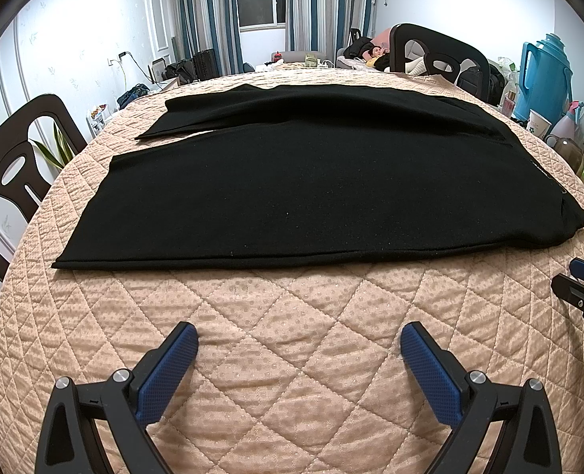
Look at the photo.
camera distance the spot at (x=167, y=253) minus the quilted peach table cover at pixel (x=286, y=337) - 3 cm
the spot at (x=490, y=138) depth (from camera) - 26 cm
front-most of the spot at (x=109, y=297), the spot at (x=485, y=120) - the spot at (x=109, y=297)
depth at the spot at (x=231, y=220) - 17 cm
